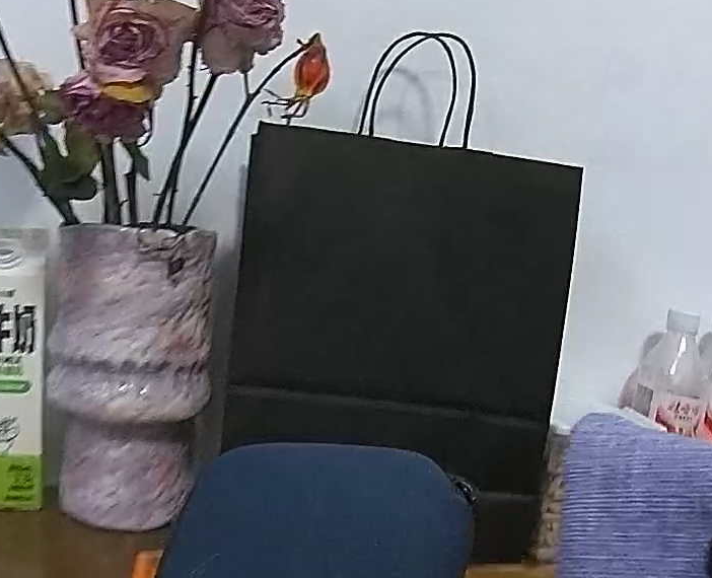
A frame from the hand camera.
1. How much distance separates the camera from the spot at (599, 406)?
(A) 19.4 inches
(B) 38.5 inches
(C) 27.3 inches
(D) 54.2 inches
C
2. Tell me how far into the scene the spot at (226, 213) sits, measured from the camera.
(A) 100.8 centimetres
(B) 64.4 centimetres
B
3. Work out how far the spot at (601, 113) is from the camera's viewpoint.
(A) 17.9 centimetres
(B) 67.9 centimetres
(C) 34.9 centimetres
B
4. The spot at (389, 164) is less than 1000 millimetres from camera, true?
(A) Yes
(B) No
A
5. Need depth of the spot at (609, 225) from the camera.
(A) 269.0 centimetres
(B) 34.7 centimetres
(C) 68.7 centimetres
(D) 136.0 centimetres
C
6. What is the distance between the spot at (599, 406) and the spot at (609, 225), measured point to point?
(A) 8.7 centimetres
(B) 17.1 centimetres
B
